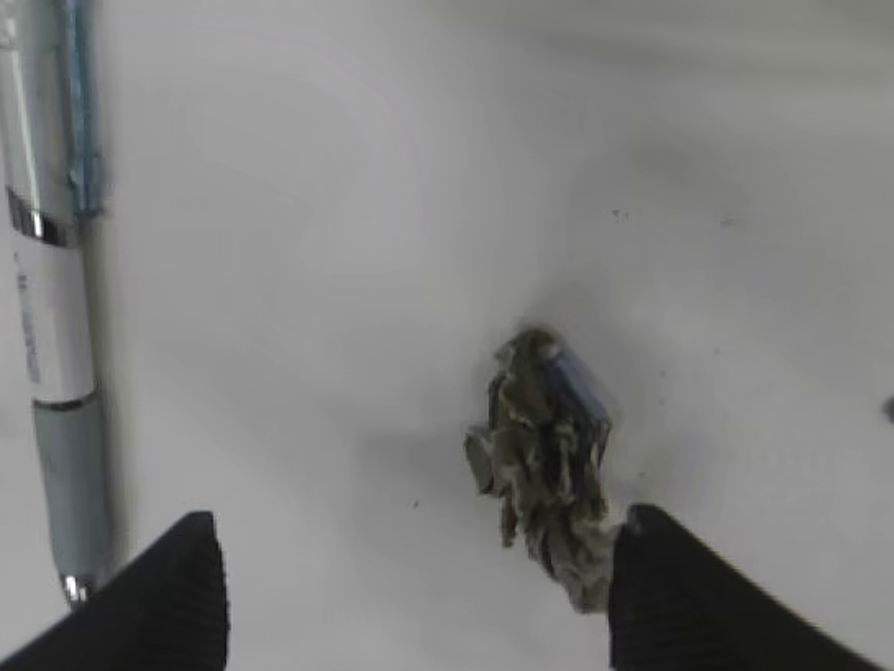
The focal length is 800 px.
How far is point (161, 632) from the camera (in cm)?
9.2
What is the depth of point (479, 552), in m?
0.168
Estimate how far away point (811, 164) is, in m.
0.134
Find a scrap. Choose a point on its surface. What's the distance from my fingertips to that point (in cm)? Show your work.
Where the fingertips would meet: at (413, 532), depth ≈ 12.1 cm
Scrap: at (547, 460), depth ≈ 14.3 cm
Ahead = object depth - fingertip depth = 14.3 - 12.1 = 2.2 cm
Right of the fingertips ≈ 2.3 cm
Down from the fingertips ≈ -0.8 cm
Distance = sqrt(ahead^2 + right^2 + down^2) = sqrt(2.2^2 + 2.3^2 + (-0.8)^2) = 3.3 cm
